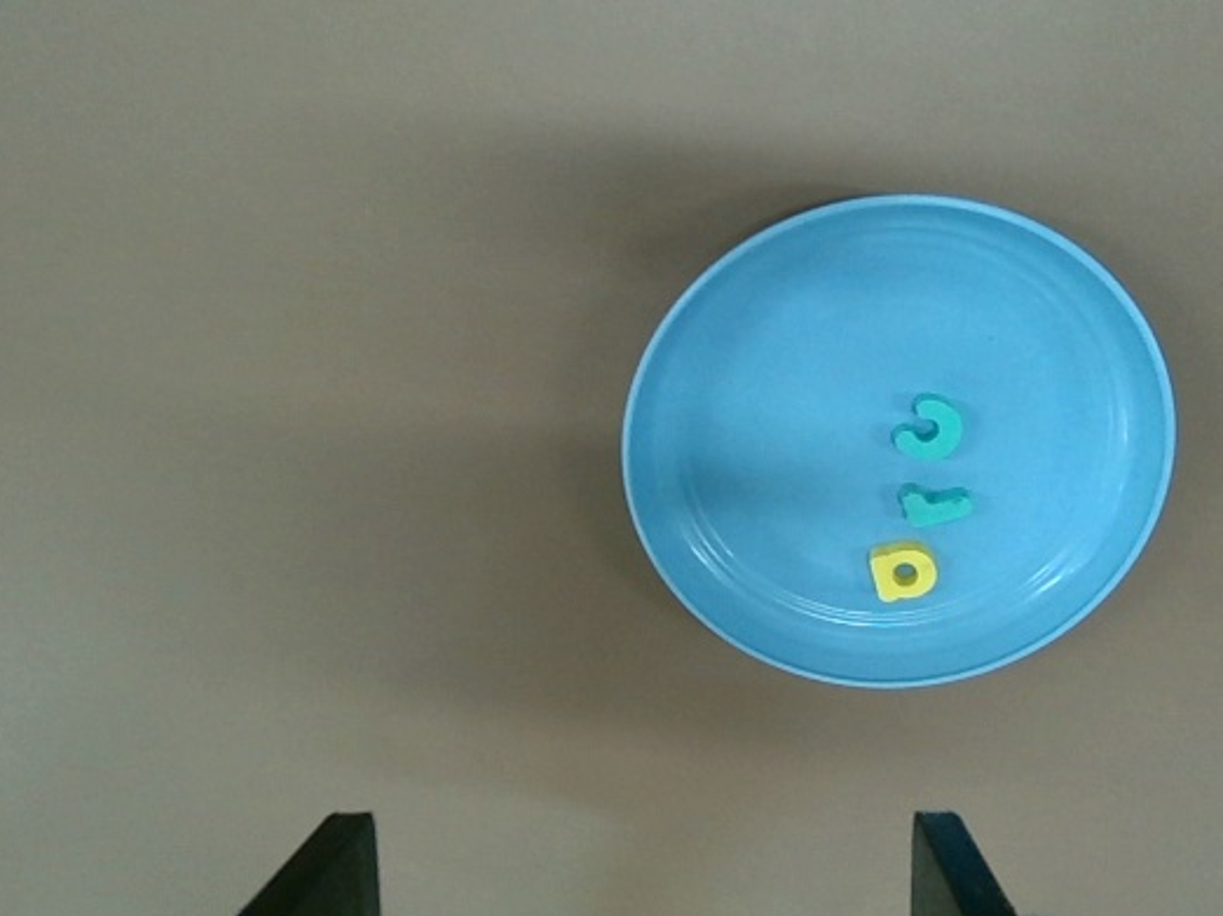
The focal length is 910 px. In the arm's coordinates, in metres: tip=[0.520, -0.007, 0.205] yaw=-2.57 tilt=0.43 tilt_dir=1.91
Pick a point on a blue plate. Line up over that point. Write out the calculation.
Blue plate: at (783, 371)
Where the gripper would land: (730, 390)
Gap right in the image ≈ 0.019 m
Gap up in the image ≈ 0.008 m
Image right, in the arm's axes = (cos(yaw), sin(yaw)) = (cos(-2.57), sin(-2.57)) = (-0.841, -0.541)
Image up, in the arm's axes = (-sin(yaw), cos(yaw)) = (0.541, -0.841)
Move = gap right · image right + gap up · image up = 0.019 · (-0.841, -0.541) + 0.008 · (0.541, -0.841) = (-0.012, -0.017) m
Target = tip + move = (0.520, -0.007) + (-0.012, -0.017) = (0.508, -0.024) m
Length of the move = √((-0.012)² + (-0.017)²) = 0.021 m
Already lined up (within 0.02 m)? 0.021 ≥ 0.02, so no
